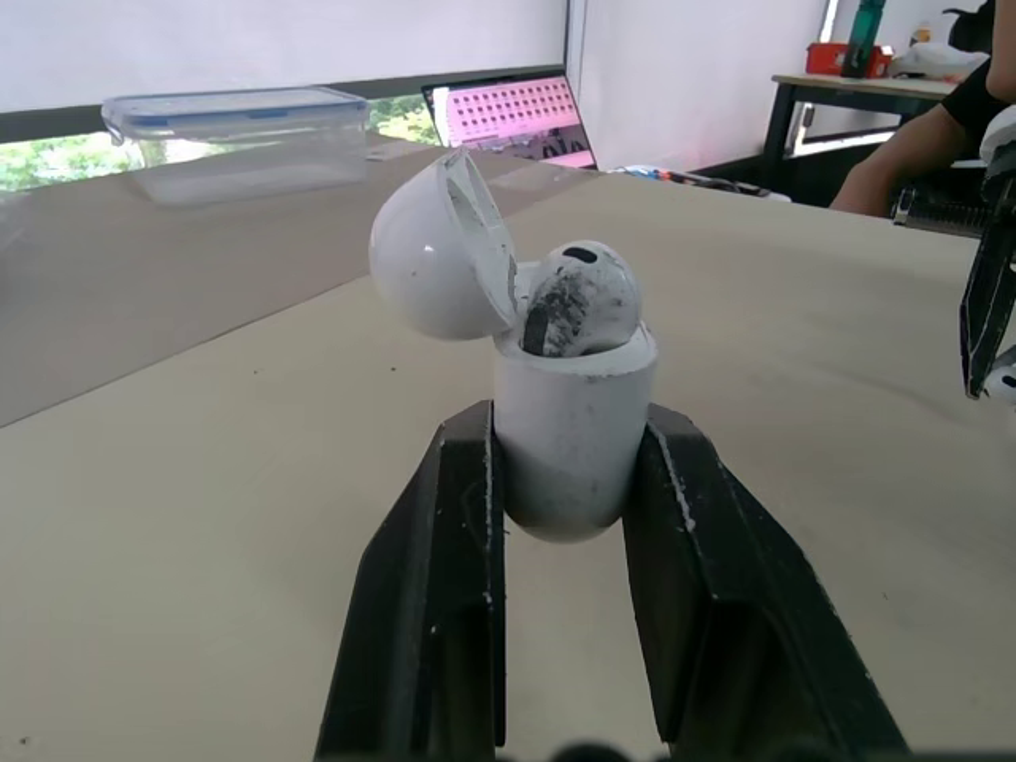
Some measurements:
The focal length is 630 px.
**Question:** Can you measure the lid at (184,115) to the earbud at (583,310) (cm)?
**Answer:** about 51.0 centimetres

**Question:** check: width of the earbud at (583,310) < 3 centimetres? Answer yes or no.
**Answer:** yes

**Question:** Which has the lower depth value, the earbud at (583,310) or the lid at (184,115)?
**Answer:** the earbud

